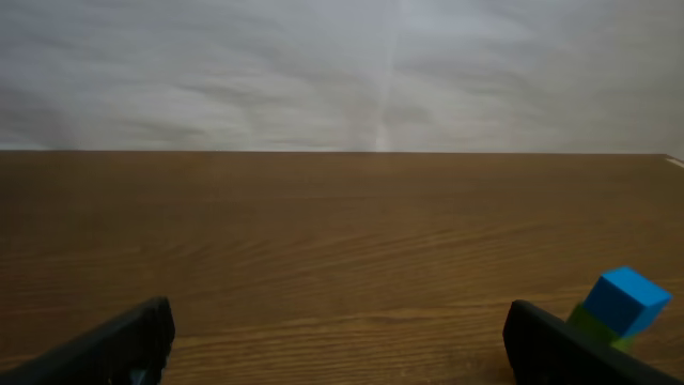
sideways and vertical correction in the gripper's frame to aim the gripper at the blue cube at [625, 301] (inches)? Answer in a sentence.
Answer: It's 7.0 in right and 3.2 in down in the gripper's frame.
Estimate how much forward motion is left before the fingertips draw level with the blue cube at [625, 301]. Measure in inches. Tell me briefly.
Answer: Close to 4.1 in.
